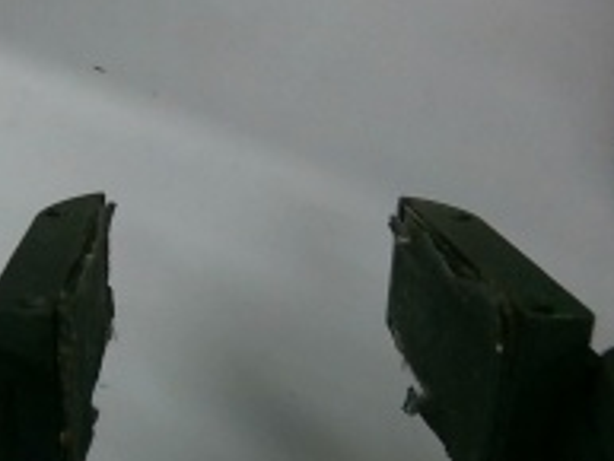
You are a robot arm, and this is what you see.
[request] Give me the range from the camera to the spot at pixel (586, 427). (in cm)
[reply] About 7.4 cm
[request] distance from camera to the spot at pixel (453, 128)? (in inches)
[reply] About 6.4 in
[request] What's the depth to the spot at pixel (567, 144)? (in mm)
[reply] About 163 mm
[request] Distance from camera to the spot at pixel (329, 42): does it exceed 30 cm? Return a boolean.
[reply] False
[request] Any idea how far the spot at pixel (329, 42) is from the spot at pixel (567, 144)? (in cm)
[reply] About 5.8 cm
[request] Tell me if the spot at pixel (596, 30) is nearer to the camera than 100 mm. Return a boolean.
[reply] False
